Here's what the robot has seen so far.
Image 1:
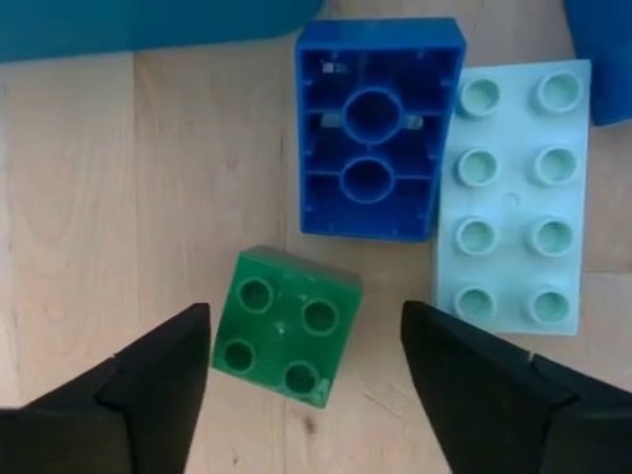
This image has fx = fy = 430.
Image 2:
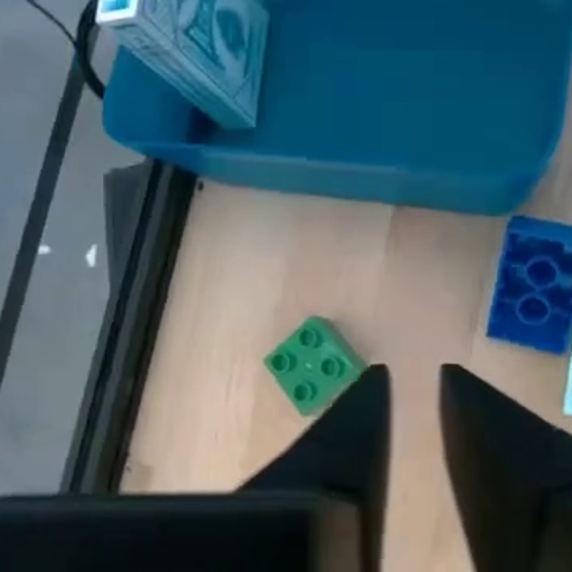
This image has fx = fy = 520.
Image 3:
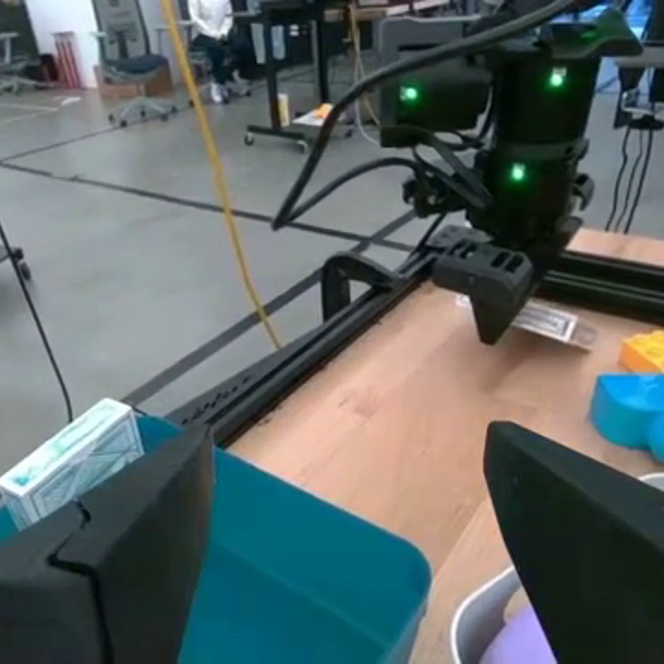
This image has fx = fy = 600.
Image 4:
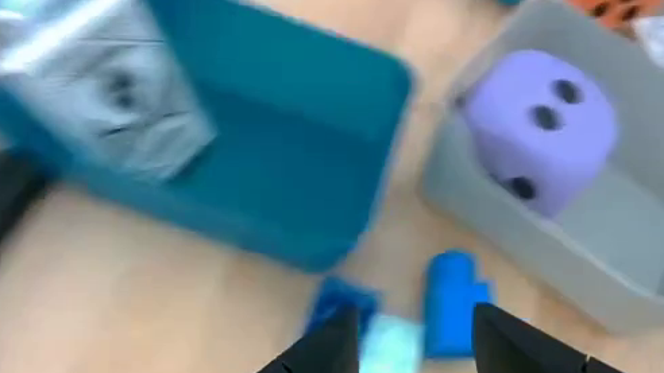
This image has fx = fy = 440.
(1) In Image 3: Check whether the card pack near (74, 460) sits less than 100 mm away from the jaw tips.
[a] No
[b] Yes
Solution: a
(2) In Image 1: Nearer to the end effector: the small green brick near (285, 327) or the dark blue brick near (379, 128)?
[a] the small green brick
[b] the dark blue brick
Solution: a
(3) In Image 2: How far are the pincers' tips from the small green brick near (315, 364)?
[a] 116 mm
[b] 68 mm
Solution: a
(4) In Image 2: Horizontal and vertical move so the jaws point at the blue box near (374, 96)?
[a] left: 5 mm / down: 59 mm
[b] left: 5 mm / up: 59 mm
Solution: b
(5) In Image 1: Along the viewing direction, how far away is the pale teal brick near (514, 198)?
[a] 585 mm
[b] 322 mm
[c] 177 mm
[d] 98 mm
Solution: d
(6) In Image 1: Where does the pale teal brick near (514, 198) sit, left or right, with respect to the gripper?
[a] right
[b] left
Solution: a
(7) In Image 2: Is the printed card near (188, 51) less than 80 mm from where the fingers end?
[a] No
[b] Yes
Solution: a
